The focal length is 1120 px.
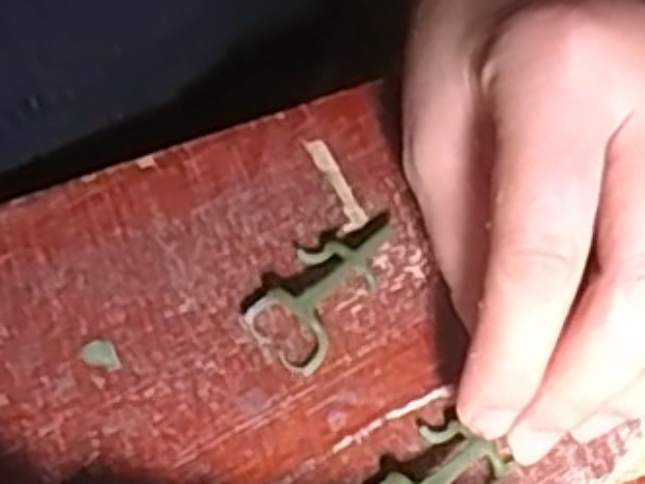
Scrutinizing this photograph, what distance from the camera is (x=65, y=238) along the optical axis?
290 mm

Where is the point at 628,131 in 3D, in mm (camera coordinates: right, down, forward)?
(61, -22, 218)

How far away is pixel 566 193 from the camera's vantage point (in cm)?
21.1

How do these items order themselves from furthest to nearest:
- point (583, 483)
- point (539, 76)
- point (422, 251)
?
point (422, 251) > point (583, 483) > point (539, 76)

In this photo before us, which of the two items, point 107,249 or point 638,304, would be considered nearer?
point 638,304

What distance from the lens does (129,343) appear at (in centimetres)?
27.5

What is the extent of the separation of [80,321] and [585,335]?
0.124 m

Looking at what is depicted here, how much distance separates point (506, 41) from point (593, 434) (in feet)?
0.300

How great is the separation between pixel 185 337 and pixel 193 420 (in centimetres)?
2.1

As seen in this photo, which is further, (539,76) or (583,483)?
(583,483)

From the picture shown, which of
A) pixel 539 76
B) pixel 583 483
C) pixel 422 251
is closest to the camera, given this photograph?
pixel 539 76

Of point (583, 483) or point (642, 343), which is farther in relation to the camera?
point (583, 483)

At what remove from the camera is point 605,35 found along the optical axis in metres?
0.214

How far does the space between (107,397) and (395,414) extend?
67 mm

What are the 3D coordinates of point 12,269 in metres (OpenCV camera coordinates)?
(-0.075, 0.007, 0.286)

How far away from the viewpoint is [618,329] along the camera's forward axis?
21.9 centimetres

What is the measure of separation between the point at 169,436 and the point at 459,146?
0.306 feet

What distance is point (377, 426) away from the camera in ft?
0.851

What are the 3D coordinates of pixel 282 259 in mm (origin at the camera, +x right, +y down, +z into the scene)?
(-10, 4, 282)

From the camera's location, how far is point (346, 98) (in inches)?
11.80

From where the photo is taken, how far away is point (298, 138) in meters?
0.298

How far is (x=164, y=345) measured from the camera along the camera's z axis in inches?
10.77
